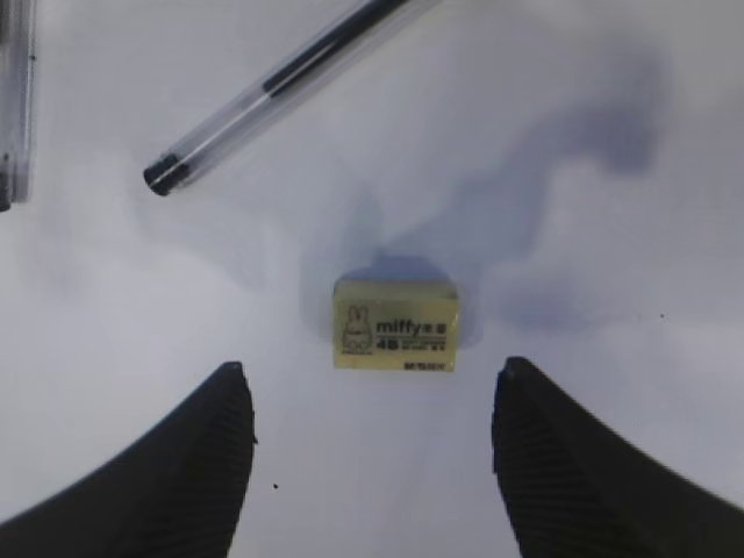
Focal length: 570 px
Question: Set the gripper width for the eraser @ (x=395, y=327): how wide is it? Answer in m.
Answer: A gripper closing on the eraser @ (x=395, y=327) needs an opening of about 0.032 m.

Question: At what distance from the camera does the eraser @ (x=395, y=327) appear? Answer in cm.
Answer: The depth of the eraser @ (x=395, y=327) is 14.4 cm.

